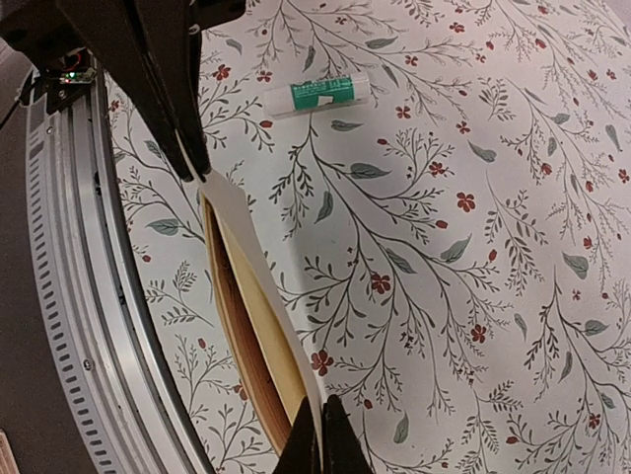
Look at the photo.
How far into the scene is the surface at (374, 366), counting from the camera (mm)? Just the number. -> 233
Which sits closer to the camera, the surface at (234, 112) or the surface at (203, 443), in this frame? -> surface at (203, 443)
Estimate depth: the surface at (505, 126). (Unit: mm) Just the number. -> 263
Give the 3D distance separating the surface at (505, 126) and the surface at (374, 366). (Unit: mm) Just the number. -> 236
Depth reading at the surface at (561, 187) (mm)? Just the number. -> 247
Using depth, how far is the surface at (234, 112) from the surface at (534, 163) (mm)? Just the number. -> 276
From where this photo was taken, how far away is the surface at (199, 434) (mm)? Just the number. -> 231
